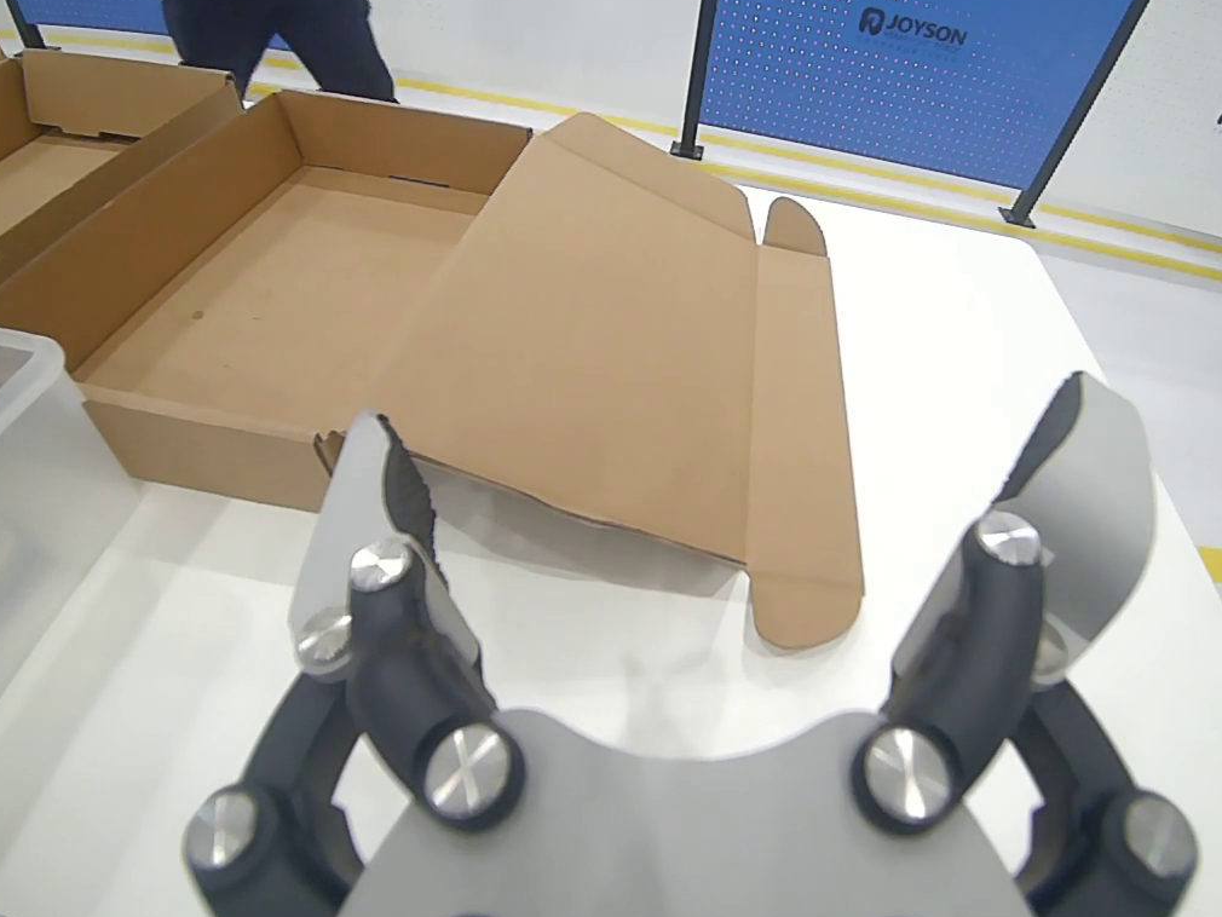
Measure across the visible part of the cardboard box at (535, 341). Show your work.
Real size ≈ 48.2 cm
Opposite edges: (83, 222), (845, 423)
Size in the image = √((845 - 83)² + (423 - 222)²) = 788 px
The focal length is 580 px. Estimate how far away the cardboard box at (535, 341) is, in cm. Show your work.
Distance = focal length × real size / size in the image = 580 × 48.2 / 788 = 35.5 cm
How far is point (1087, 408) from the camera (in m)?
0.09
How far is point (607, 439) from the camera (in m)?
0.29
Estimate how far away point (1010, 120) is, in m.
2.24
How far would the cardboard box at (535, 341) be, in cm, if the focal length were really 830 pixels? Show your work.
Distance = focal length × real size / size in the image = 830 × 48.2 / 788 = 50.8 cm
